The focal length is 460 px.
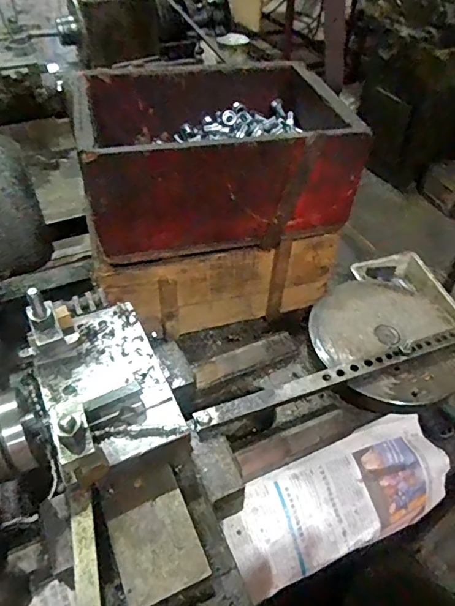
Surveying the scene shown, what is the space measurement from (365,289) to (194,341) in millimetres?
284

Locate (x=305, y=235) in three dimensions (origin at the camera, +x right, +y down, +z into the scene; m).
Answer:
(0.111, -0.097, 0.659)

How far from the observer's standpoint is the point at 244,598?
37.6 cm

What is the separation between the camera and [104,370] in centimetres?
45.9

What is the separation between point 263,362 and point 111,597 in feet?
0.952

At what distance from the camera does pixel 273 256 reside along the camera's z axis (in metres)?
0.676

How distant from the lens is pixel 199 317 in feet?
2.387

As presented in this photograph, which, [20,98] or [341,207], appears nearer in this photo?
[341,207]

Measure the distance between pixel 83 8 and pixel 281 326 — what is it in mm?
876

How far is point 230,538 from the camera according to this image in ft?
1.690

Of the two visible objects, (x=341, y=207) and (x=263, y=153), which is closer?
(x=263, y=153)

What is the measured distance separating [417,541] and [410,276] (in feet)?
2.737

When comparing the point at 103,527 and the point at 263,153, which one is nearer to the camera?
the point at 103,527

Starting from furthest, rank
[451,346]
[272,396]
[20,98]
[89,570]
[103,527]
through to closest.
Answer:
[20,98], [451,346], [272,396], [103,527], [89,570]

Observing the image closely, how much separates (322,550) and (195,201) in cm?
43.7

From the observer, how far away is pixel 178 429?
1.363 ft

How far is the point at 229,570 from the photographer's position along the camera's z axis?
0.388 m

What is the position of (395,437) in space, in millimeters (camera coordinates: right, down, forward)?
(219, 177, 604)

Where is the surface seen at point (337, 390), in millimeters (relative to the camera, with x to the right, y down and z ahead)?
(131, 104, 549)

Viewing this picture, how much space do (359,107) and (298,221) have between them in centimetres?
214.4

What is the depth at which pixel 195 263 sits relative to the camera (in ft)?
2.099

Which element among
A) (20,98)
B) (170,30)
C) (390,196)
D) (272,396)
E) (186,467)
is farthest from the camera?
(390,196)

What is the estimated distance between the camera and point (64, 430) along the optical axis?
352 millimetres
